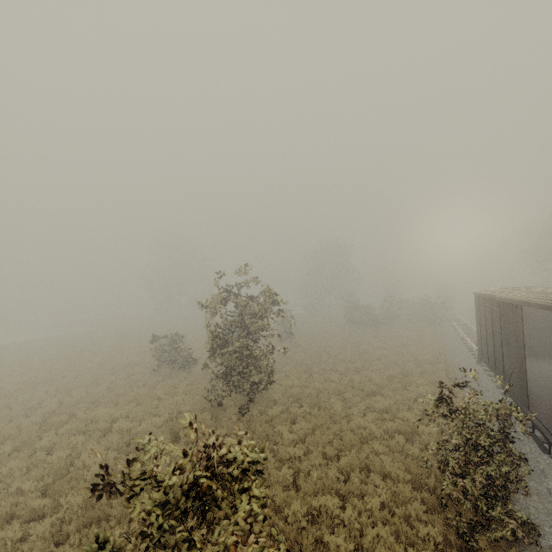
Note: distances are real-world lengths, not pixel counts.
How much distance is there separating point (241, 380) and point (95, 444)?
5576 mm

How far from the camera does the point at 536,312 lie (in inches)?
578

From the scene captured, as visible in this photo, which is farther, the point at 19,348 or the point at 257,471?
the point at 19,348

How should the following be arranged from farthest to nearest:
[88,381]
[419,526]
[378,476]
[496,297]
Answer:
[88,381], [496,297], [378,476], [419,526]

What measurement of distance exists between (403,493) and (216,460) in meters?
5.95

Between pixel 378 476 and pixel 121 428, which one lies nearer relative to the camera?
pixel 378 476

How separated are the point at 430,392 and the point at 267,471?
9729 millimetres

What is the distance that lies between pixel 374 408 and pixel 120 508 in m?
10.4

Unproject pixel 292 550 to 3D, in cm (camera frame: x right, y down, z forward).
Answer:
(37, 597, 600)

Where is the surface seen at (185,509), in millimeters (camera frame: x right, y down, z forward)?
(-1409, 3612, 4273)

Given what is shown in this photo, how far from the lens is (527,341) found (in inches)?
583

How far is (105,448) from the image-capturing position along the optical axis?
10.4 m

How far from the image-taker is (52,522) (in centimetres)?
720

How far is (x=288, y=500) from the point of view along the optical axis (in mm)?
7223

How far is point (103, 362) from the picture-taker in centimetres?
2308

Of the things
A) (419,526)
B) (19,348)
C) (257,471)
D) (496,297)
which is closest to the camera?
(257,471)

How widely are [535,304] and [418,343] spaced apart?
21020mm

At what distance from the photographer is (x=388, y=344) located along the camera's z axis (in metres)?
26.2

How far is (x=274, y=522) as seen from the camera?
6914mm

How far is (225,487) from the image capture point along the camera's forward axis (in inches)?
179

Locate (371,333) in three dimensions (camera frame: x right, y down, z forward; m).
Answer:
(11.17, 6.72, 32.34)
